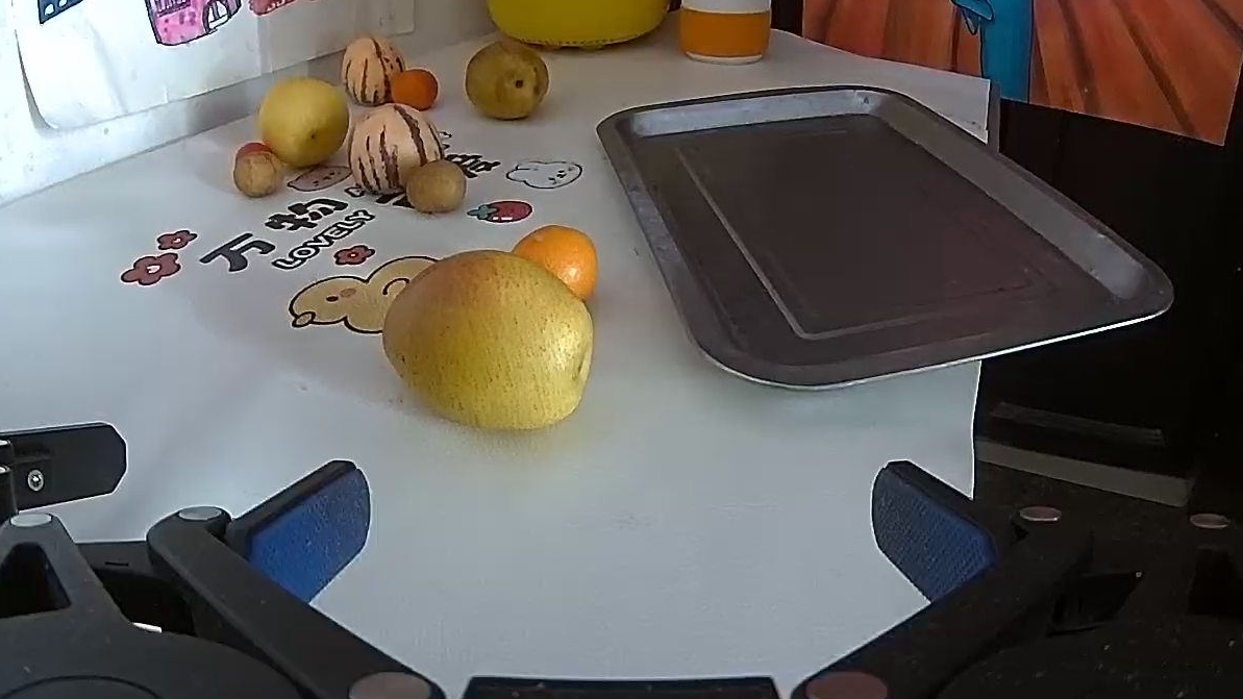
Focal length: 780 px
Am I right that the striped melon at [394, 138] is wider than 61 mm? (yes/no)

No.

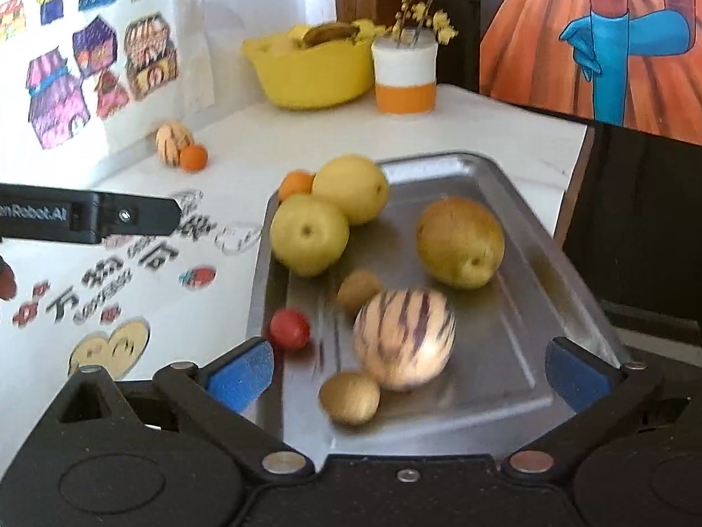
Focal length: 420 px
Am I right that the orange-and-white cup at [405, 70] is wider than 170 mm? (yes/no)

No.

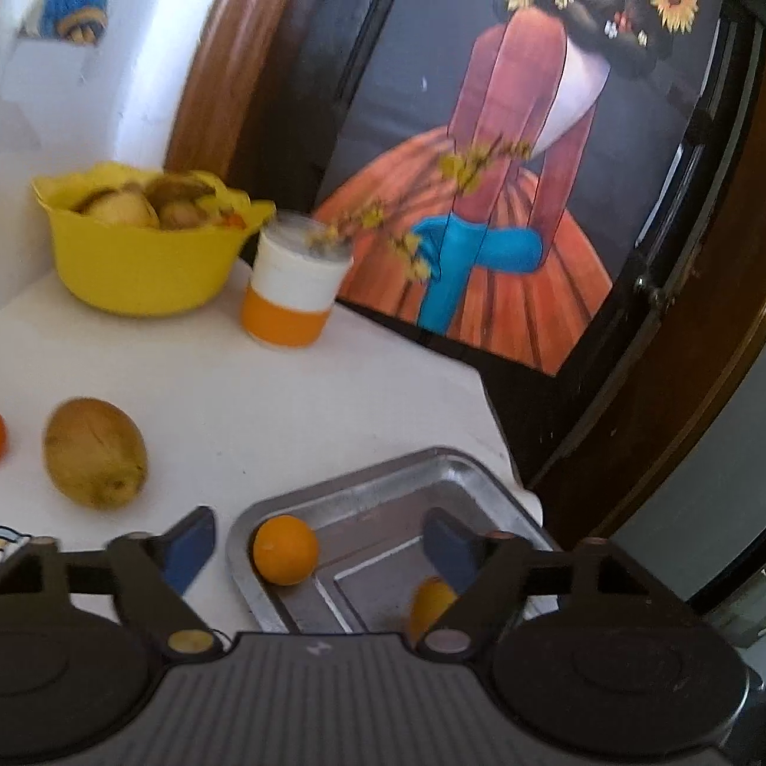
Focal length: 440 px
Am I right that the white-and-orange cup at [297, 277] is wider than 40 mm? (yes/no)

Yes.

